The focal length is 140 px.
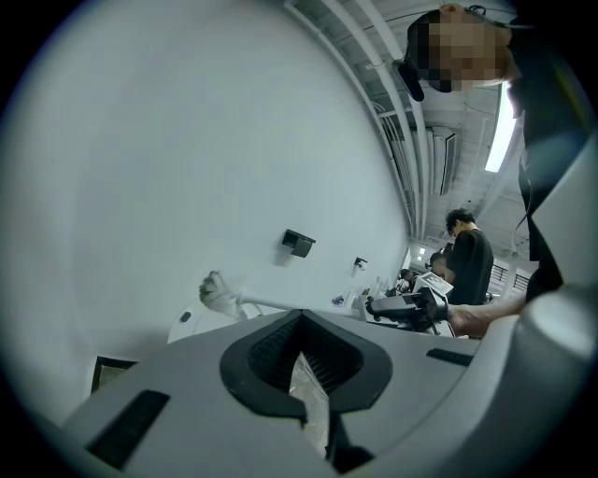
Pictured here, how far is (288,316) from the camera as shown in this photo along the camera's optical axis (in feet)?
0.31

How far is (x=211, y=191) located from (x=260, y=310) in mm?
549

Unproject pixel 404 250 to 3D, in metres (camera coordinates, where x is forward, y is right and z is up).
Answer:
(4.467, 3.810, -0.486)

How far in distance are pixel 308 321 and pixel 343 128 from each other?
1.47 m

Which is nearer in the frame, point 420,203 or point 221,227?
point 221,227

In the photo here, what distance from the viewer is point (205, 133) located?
0.47 metres

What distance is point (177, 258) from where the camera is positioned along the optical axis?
1.667ft

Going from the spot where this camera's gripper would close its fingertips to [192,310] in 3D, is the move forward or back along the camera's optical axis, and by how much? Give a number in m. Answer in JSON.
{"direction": "forward", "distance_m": 0.232}

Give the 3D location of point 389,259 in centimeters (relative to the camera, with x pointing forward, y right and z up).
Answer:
(305.3, 215.2, -52.4)

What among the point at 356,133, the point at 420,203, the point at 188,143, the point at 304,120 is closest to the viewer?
the point at 188,143

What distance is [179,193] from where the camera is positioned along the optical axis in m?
0.47

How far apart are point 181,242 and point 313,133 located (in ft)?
3.38

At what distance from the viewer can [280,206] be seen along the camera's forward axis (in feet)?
2.70

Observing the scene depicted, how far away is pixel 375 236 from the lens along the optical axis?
2.03 meters

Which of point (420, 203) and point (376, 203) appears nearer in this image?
point (376, 203)

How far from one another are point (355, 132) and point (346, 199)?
2.380ft

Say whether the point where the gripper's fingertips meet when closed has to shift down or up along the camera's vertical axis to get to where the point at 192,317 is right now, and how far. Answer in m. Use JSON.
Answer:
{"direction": "down", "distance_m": 0.197}

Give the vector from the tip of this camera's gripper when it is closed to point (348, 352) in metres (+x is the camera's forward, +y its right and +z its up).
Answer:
(-0.051, 0.017, -0.006)

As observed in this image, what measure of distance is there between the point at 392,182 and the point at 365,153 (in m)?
1.26

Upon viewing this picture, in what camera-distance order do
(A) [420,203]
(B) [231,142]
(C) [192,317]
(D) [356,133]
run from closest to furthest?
1. (C) [192,317]
2. (B) [231,142]
3. (D) [356,133]
4. (A) [420,203]

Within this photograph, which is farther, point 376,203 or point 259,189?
point 376,203

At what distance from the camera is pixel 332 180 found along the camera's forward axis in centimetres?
108.8

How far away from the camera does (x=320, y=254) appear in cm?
118.8

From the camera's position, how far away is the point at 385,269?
9.897 ft

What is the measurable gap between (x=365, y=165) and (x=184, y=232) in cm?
175.7

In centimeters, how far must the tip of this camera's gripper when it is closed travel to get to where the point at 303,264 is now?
97.3

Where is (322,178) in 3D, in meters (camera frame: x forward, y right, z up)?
(1.013, 0.174, 0.445)
